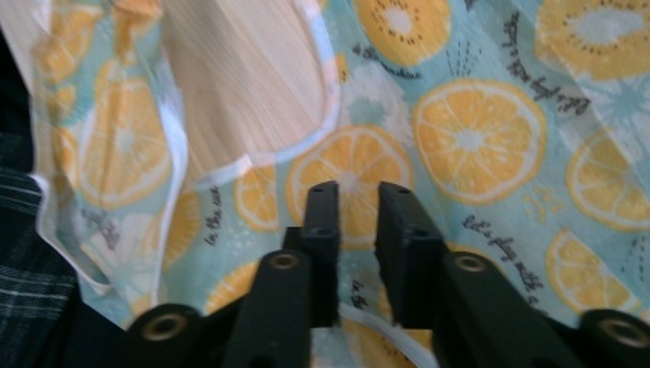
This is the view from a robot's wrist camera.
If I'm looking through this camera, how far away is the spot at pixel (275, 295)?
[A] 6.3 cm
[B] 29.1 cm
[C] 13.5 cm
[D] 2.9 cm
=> A
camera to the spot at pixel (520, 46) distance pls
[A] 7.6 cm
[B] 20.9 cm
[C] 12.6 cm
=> C
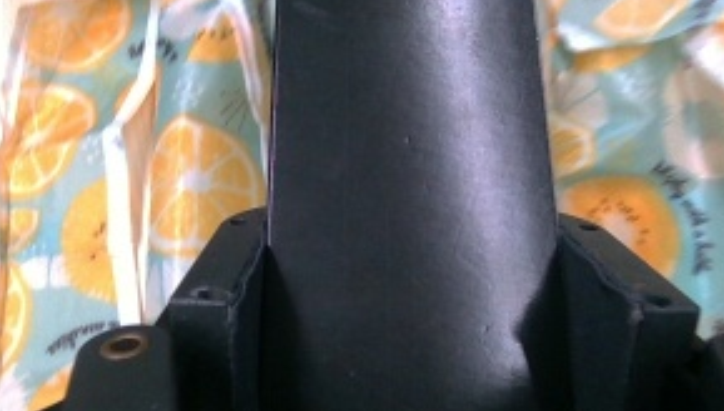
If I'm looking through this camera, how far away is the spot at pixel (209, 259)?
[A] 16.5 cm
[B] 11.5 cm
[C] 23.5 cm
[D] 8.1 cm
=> D
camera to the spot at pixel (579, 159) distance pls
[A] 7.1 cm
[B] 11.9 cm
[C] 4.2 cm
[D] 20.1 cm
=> D
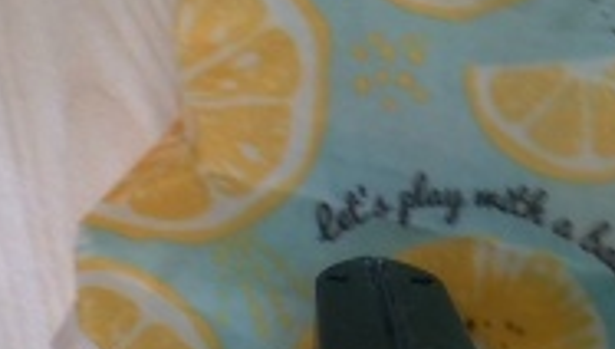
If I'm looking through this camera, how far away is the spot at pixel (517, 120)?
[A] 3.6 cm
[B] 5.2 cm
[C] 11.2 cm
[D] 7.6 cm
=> C
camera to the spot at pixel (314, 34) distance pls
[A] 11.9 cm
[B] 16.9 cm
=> A
